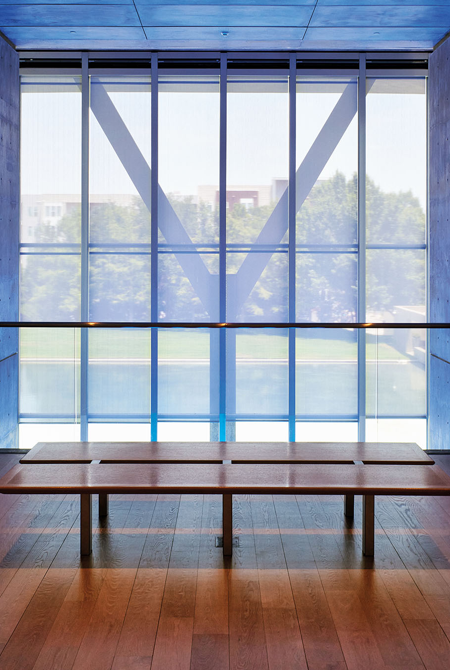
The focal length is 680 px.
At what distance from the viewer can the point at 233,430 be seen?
23.0ft

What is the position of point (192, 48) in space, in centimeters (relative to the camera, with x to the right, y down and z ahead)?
(-41, -363, 838)

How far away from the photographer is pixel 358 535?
3.49 meters

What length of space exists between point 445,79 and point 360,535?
601 centimetres

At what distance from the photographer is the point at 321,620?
105 inches

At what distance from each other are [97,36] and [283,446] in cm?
599

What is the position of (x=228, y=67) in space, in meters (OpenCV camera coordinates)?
(0.05, -3.47, 8.61)

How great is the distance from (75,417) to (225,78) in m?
5.14

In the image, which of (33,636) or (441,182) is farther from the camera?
(441,182)

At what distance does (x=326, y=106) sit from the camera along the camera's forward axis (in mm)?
8634

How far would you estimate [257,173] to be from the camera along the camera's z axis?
8.73 metres

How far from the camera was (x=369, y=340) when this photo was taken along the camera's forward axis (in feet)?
16.9

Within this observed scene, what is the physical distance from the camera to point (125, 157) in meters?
8.65

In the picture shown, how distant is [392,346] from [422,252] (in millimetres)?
3996

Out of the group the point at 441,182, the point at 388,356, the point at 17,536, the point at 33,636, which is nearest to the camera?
the point at 33,636

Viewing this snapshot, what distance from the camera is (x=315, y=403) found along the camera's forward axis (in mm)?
8768

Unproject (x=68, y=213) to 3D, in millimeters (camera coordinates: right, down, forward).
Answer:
(-2038, -1586, 8716)

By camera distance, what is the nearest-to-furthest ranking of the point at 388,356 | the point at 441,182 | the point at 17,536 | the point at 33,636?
the point at 33,636, the point at 17,536, the point at 388,356, the point at 441,182

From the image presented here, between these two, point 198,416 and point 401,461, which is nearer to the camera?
point 401,461

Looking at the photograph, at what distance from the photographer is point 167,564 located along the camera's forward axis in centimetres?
316

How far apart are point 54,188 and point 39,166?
333 millimetres

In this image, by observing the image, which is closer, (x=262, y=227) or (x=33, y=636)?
(x=33, y=636)

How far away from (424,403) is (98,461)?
3.12 metres
